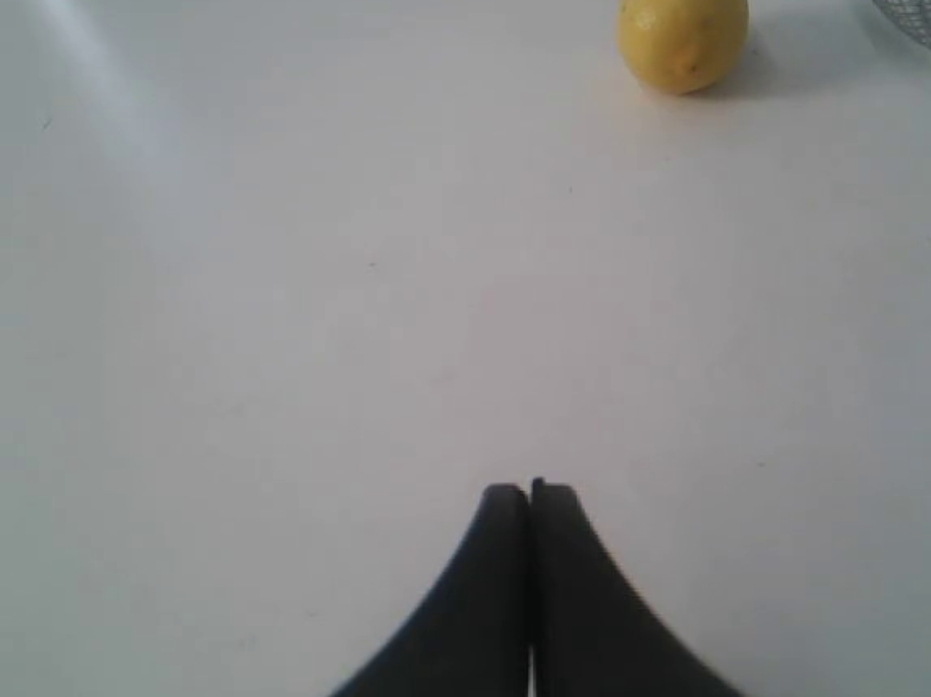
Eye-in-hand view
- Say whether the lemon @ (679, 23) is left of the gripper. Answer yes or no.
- No.
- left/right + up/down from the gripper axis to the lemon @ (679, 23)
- Go 63 mm to the right and 74 mm up.
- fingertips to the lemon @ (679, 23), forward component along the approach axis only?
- Something like 242 mm.
